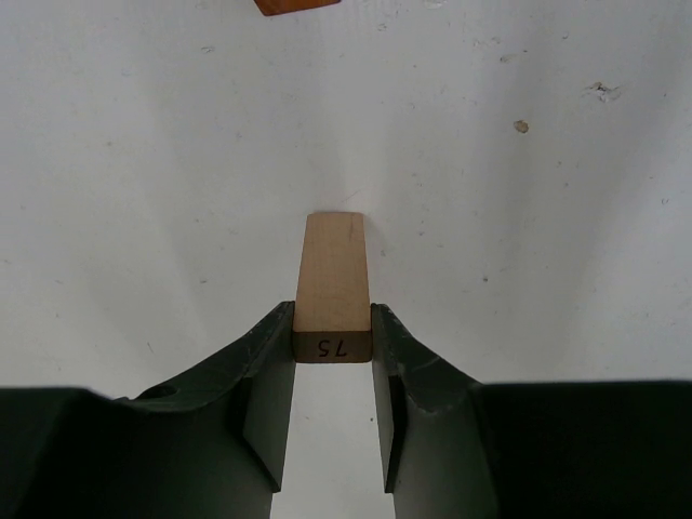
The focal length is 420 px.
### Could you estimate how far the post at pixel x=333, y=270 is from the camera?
15.5 centimetres

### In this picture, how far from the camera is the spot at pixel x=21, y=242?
24.3 centimetres

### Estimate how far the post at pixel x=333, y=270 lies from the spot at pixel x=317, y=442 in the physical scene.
19.6 centimetres

